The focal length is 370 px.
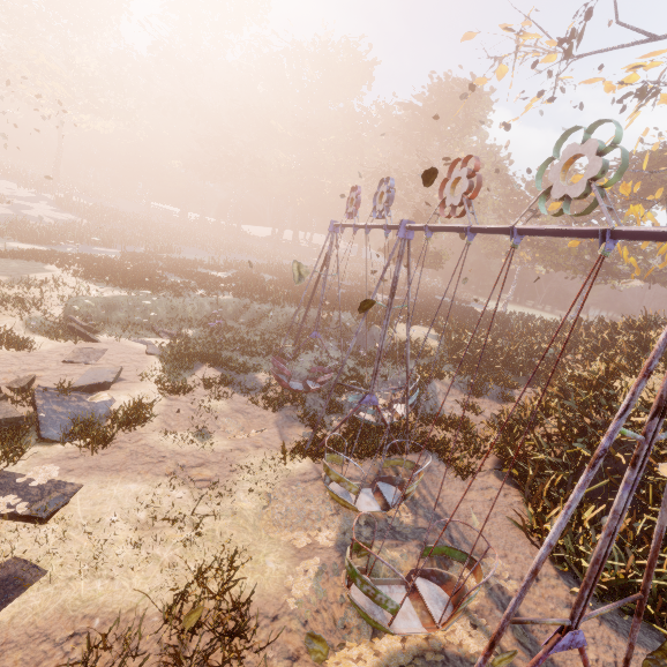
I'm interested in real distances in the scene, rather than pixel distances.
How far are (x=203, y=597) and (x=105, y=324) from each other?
14828 mm

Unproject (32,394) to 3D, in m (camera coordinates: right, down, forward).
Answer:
(-8.11, 1.62, 10.00)

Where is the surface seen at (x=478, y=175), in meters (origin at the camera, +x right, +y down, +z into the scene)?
(2.51, -2.74, 6.34)

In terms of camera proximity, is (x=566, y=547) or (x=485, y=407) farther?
(x=485, y=407)

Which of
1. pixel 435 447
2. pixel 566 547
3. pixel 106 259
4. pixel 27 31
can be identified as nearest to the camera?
pixel 566 547

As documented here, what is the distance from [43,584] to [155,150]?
69.1 meters

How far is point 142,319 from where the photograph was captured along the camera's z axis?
58.7 feet

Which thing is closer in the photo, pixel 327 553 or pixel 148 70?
pixel 327 553

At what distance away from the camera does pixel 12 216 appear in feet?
116

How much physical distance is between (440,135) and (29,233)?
45.7 meters

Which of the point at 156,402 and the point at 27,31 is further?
the point at 27,31

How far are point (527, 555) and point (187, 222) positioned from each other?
2771 inches

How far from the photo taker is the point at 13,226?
3352cm

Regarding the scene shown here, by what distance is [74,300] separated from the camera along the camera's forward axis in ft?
53.9

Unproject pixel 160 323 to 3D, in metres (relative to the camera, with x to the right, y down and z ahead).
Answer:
(-8.31, -0.49, 17.76)

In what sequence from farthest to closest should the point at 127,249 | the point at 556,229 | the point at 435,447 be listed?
the point at 127,249, the point at 435,447, the point at 556,229

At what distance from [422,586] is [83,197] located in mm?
63812

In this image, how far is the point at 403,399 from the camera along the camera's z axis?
12548 mm

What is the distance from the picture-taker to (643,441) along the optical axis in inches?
142

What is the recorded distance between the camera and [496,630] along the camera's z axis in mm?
3813

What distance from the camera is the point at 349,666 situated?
546 centimetres

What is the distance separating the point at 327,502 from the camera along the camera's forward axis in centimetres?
830

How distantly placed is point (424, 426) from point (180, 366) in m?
9.10
